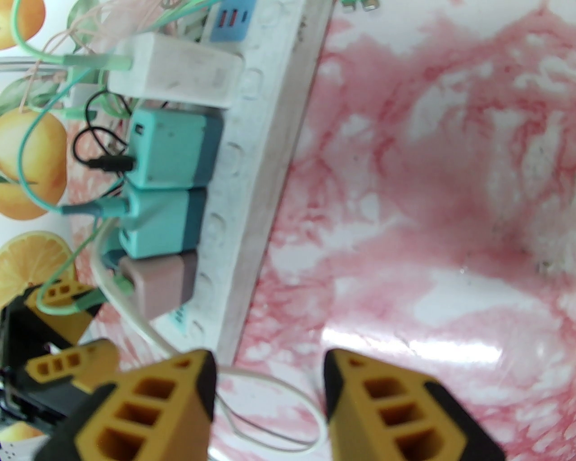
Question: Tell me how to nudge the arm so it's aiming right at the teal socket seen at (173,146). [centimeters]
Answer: The offset is 5 cm to the left and 5 cm up.

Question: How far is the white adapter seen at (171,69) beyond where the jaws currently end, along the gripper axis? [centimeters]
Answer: Still 8 cm.

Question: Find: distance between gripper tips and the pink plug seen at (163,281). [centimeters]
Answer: About 10 cm straight-line.

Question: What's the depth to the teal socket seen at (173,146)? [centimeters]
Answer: Estimated at 14 cm.

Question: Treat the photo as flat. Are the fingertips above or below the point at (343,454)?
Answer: In the photo, the fingertips are above the point at (343,454).

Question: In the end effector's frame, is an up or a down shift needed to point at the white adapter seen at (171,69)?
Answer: In the gripper's own frame, pointing straight at the white adapter seen at (171,69) requires the gripper to move up.

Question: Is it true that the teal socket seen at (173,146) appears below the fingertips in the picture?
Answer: No.

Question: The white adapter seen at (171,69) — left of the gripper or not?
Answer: Yes.

